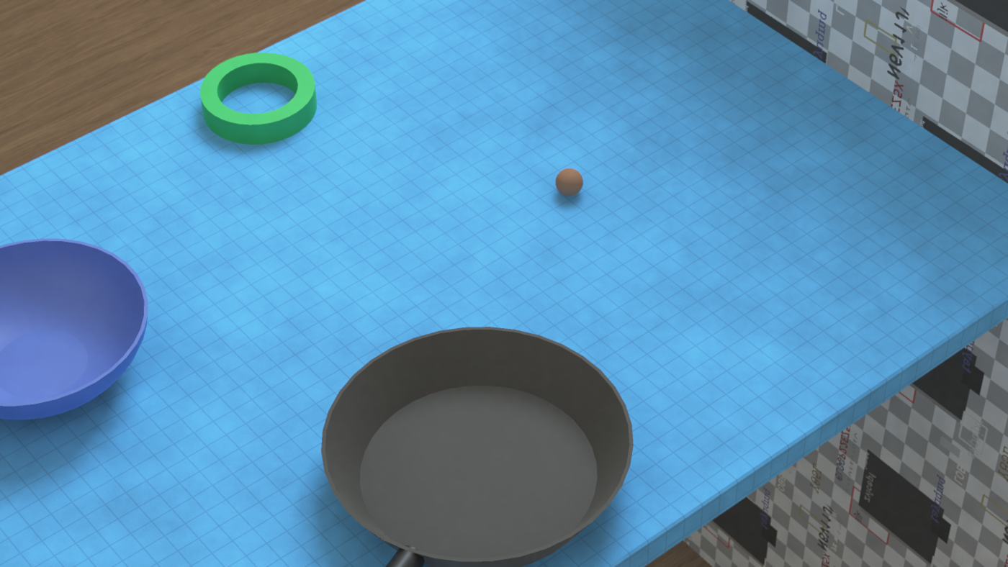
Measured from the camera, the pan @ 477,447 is 1.61m away.
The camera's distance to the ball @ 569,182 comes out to 1.81m.
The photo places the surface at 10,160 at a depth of 3.21m.
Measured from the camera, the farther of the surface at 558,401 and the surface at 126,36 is the surface at 126,36.
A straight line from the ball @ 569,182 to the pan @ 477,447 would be 0.31m long.
